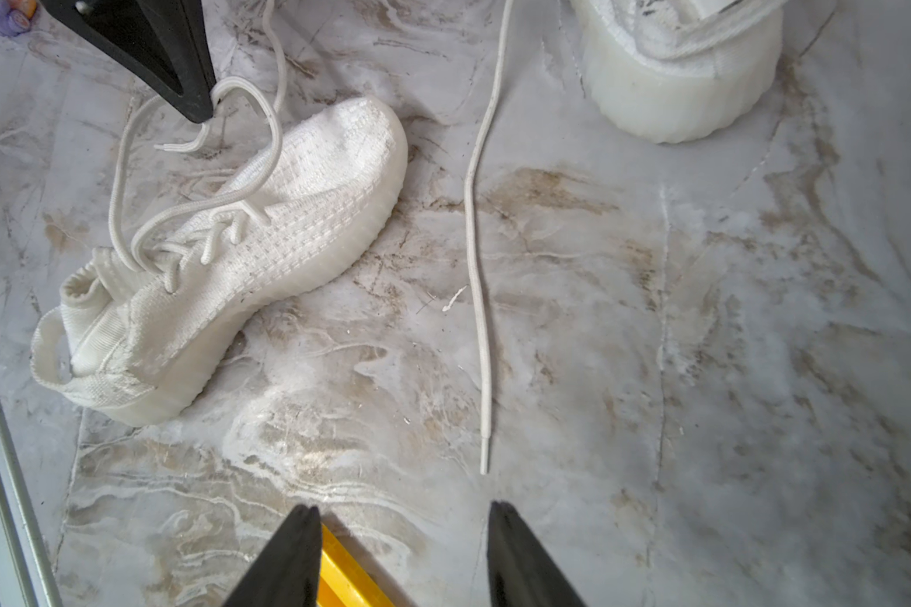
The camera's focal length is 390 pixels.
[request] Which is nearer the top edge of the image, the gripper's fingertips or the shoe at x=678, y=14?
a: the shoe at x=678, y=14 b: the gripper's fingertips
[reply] a
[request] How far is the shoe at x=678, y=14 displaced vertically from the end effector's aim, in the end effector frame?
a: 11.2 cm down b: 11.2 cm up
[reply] b
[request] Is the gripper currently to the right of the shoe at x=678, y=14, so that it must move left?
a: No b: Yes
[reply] a
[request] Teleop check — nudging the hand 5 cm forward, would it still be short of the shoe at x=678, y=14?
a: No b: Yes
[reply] b
